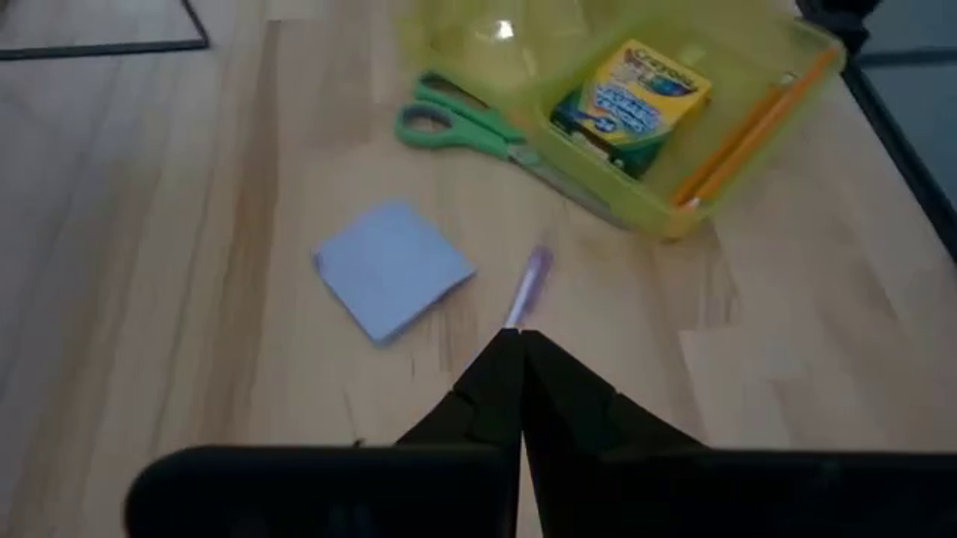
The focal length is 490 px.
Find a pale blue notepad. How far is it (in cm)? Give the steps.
Location: (392, 269)
Edges: (341, 304), (435, 228)
Size in pixels = √((435 - 341)² + (304 - 228)²) = 121 px
True size ≈ 7.7 cm
Depth = focal length · true size / size in pixels = 490 · 7.7 / 121 = 31.2 cm
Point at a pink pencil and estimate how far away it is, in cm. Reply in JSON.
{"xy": [527, 284], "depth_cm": 30.1}
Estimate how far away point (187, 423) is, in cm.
26.2
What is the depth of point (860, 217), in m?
0.33
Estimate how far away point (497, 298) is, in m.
0.30
